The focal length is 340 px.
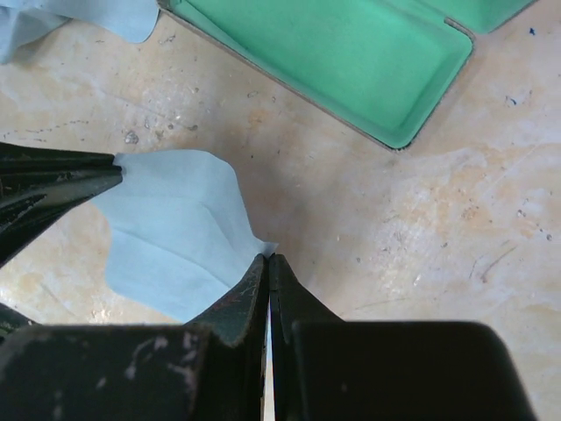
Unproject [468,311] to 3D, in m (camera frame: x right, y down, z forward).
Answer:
(0.113, 0.059, 0.204)

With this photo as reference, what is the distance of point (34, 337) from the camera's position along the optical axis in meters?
0.033

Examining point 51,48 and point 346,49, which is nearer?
point 346,49

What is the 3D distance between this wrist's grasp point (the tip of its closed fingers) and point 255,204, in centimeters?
7.1

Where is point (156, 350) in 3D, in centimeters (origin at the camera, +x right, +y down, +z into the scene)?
(-1.2, 1.3, 3.2)

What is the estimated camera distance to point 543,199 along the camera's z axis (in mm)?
186

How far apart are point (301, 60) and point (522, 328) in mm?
202

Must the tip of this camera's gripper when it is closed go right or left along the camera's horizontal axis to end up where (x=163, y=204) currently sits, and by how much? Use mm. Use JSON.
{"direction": "left", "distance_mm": 61}

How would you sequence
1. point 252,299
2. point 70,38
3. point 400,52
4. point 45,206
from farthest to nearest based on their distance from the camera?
point 70,38
point 400,52
point 45,206
point 252,299

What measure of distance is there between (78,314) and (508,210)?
0.296 m

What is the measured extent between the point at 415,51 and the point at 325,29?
5.0 cm

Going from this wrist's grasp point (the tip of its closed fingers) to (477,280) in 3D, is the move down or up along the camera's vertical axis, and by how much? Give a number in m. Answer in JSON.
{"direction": "down", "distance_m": 0.019}

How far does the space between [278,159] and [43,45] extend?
171 mm

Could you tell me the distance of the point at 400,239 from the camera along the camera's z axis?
0.203 meters

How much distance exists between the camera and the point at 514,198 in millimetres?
188

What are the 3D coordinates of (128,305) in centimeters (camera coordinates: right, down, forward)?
(-10.9, 6.6, 24.5)

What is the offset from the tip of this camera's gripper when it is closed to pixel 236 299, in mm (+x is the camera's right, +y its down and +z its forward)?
(-8, 3, -56)

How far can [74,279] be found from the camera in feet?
0.816

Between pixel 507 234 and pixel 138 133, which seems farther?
pixel 138 133

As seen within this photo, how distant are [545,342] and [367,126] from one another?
16.4 cm

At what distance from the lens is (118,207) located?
0.655 feet

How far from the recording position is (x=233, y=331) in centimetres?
7.0

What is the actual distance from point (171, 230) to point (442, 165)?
15.9cm

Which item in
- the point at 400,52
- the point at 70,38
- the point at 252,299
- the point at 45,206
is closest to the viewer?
the point at 252,299

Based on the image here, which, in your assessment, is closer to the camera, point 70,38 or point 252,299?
point 252,299

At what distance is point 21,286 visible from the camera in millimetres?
258

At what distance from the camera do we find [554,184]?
0.184 metres
